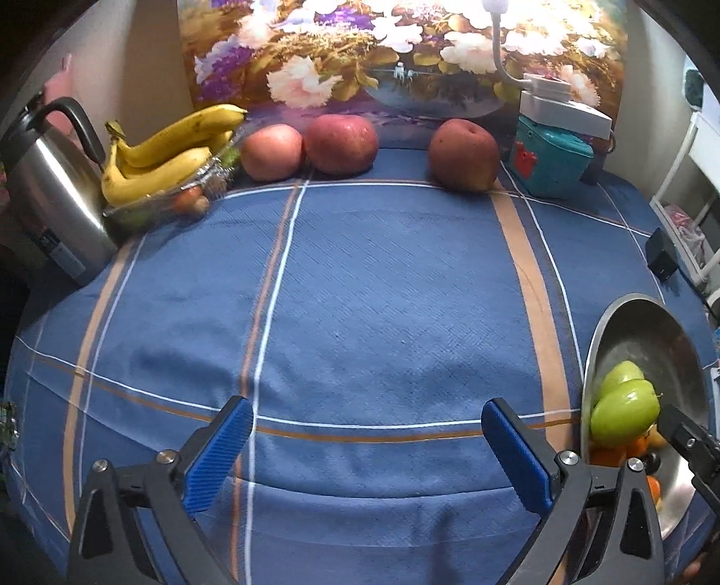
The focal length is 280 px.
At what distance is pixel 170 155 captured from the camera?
0.218 m

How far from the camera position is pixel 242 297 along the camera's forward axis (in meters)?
0.202

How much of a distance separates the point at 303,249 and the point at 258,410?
0.133m

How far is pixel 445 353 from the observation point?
0.565 ft

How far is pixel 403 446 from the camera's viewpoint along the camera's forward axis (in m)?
0.149

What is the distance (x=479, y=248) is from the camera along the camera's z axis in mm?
214

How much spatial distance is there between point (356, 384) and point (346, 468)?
0.053 metres

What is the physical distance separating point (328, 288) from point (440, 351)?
92mm

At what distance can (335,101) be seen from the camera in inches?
9.85

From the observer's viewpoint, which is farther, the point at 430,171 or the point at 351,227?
the point at 430,171

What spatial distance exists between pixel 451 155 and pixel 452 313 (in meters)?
0.153

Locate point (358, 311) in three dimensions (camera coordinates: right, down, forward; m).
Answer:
(-0.004, -0.004, 0.191)

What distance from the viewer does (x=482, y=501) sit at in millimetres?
128

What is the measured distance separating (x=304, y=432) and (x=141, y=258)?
269mm

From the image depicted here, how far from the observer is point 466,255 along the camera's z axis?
0.210 metres

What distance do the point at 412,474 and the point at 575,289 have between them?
0.669 feet

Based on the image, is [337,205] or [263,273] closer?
[263,273]

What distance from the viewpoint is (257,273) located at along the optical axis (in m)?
0.212

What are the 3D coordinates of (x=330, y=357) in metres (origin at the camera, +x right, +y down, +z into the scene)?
(-0.022, 0.026, 0.177)

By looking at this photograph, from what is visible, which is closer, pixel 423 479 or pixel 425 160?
pixel 423 479

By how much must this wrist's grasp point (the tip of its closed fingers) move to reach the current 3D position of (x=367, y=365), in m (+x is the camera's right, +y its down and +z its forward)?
(0.002, -0.004, 0.043)

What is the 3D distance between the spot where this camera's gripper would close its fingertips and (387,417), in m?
0.040

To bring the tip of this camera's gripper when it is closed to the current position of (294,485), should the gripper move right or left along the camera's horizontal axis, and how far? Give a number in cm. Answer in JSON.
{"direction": "left", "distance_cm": 4.2}

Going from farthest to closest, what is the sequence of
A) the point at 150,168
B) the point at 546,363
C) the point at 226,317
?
the point at 150,168
the point at 226,317
the point at 546,363

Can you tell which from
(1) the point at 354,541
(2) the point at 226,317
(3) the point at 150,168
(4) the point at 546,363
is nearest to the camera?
(1) the point at 354,541

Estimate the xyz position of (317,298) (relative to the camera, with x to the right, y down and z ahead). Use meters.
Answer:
(-0.034, -0.014, 0.199)

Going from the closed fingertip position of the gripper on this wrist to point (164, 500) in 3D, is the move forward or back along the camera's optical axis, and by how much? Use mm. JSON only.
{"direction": "back", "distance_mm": 86}
